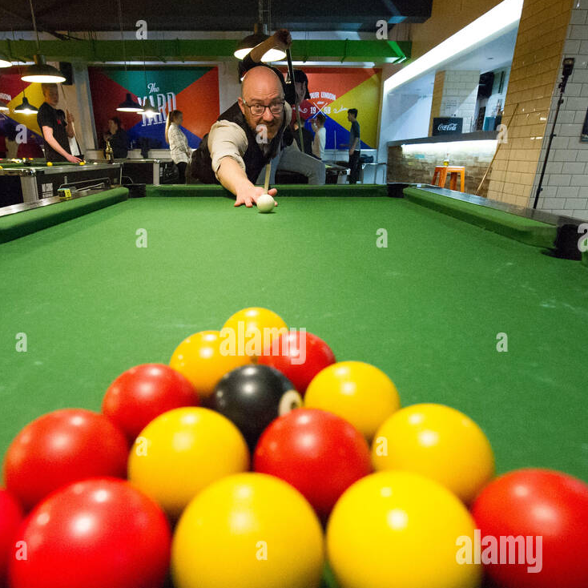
Comparing the black 8 ball at (253, 399) with the yellow pool ball at (247, 557), the object at greater depth is the black 8 ball.
To grasp the black 8 ball at (253, 399), the gripper must open about 1.7 inches.
